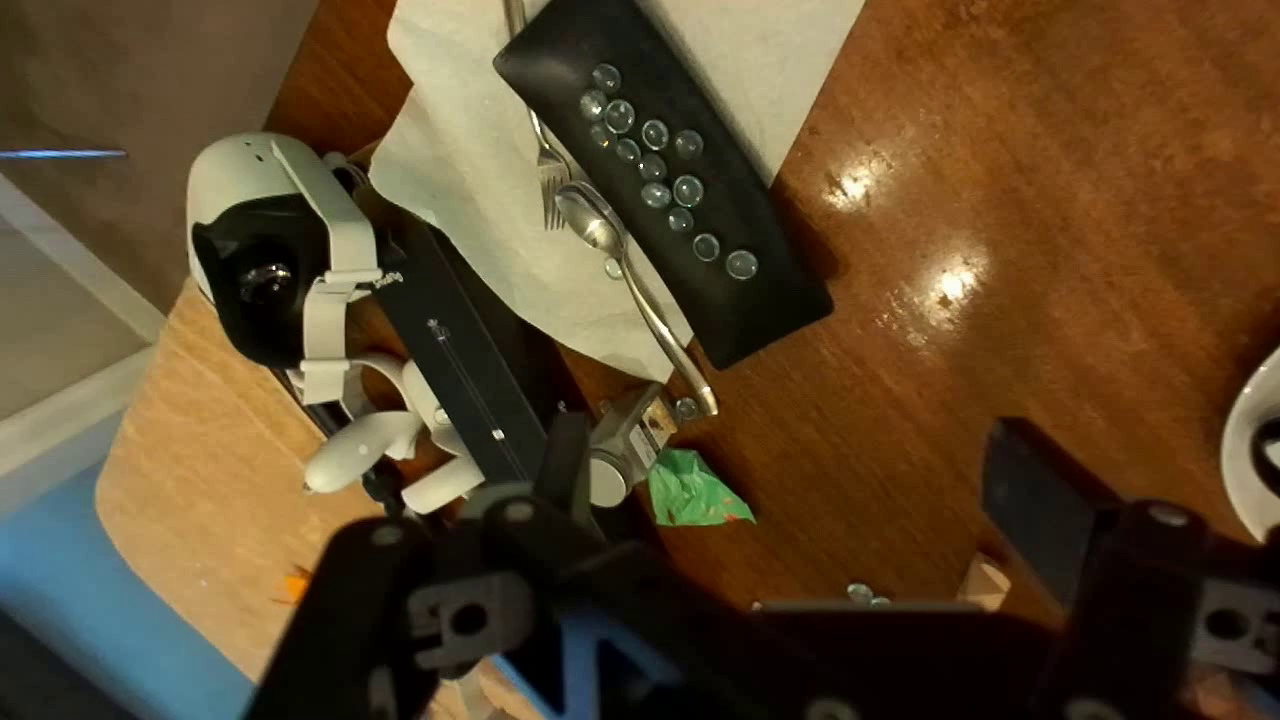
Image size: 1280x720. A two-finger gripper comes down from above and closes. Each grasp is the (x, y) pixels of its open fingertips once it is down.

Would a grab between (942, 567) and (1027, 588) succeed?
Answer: Yes

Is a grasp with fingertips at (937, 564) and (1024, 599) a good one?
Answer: Yes

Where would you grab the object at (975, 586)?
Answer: [[955, 562], [1016, 585]]

